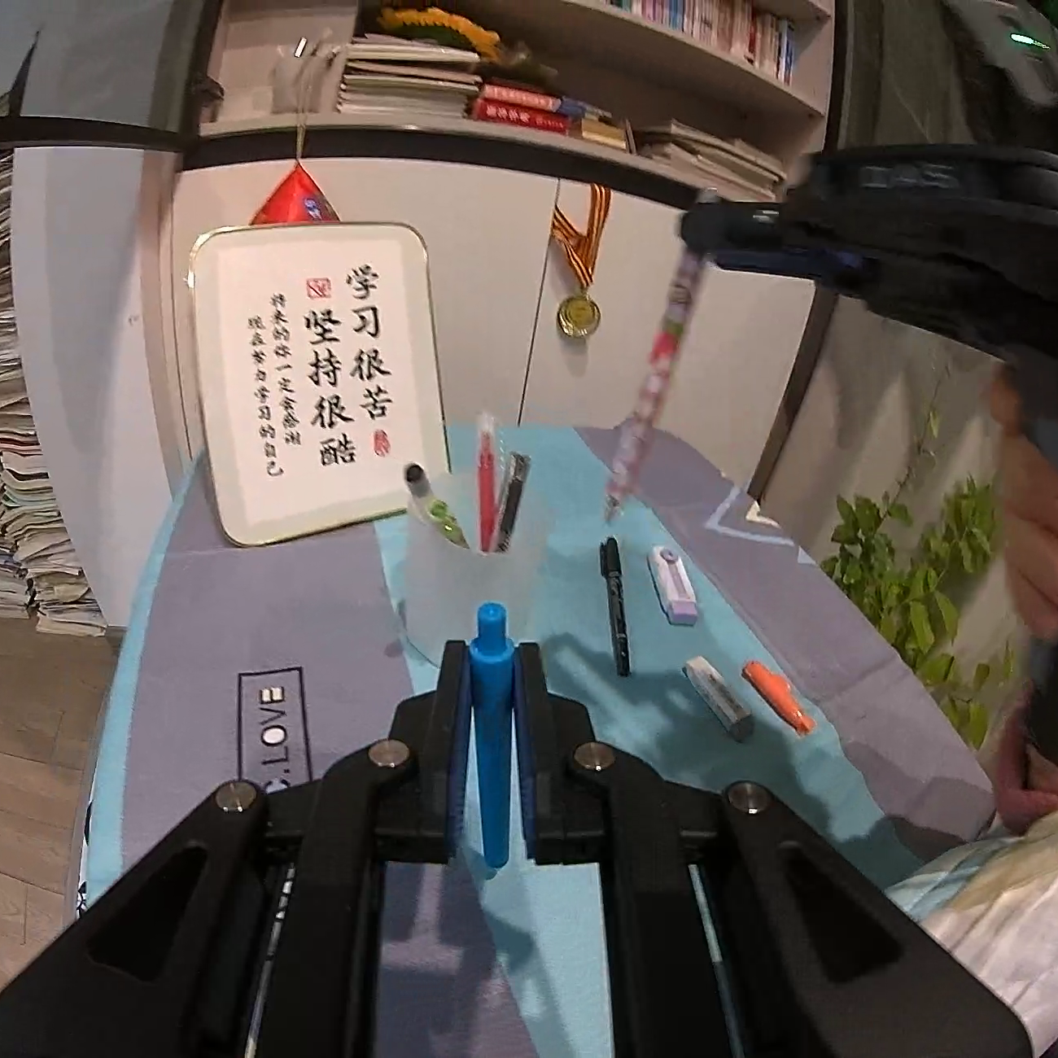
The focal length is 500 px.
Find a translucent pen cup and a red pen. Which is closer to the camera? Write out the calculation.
Translucent pen cup: pixel (448, 578), depth ~ 24.1 cm
Red pen: pixel (484, 420), depth ~ 27.7 cm
Comparison: 24.1 < 27.7
Closer: translucent pen cup
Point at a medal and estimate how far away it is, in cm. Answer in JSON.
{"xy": [579, 313], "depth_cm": 67.1}
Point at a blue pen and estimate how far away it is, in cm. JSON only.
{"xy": [488, 652], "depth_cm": 11.3}
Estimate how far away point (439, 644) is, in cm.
27.3
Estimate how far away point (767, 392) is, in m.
0.851
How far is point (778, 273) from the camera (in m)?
0.143
